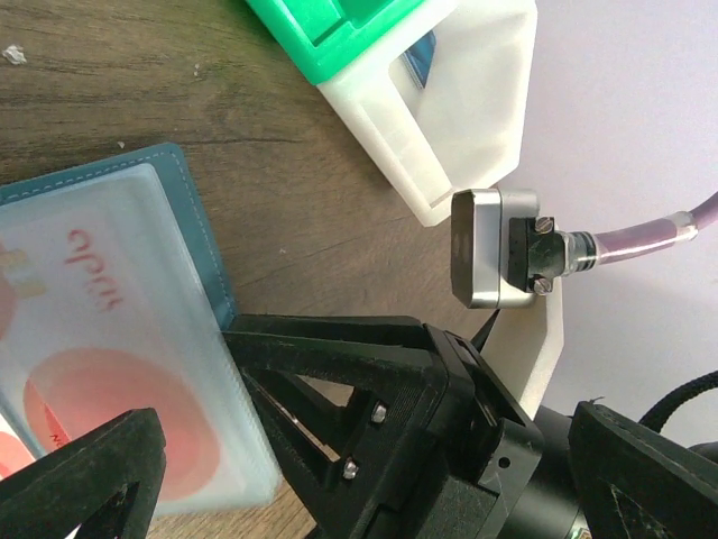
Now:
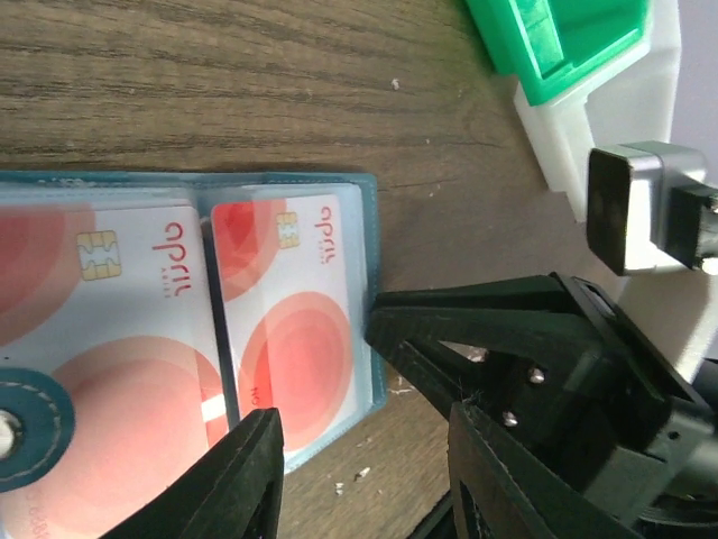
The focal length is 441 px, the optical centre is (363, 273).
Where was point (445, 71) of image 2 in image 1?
[158, 36]
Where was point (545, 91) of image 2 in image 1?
[325, 62]
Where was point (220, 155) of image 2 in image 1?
out of view
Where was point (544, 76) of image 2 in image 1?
[316, 42]
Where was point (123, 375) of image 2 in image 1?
out of view
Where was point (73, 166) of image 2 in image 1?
out of view
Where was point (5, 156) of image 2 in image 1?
out of view
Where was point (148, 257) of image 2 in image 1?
out of view
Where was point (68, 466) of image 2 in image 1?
out of view
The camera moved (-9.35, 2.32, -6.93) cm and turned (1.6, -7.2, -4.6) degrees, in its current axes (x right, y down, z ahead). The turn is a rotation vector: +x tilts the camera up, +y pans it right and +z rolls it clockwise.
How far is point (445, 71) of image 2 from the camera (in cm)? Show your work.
Match in image 1: (158, 36)
Lens distortion: small
With the camera's turn undone = (158, 36) rotated by (-1.6, 7.2, 4.6) degrees = (242, 49)
Shift in x = 242 − 445 = -203 px
Pixels from centre = 242 − 363 = -121 px
Depth = (focal length × move right − pixels from centre × move ahead) / shift = (441 × (-9.35) − (-121) × (-6.93)) / (-203) = (-4123.35 − 838.53) / (-203) = -4961.88 / (-203) = 24.4 cm
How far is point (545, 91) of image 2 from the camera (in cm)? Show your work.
Match in image 1: (325, 62)
Lens distortion: small
With the camera's turn undone = (325, 62) rotated by (-1.6, 7.2, 4.6) degrees = (397, 77)
Shift in x = 397 − 545 = -148 px
Pixels from centre = 397 − 363 = 34 px
Depth = (focal length × move right − pixels from centre × move ahead) / shift = (441 × (-9.35) − 34 × (-6.93)) / (-148) = (-4123.35 − (-235.62)) / (-148) = -3887.73 / (-148) = 26.3 cm
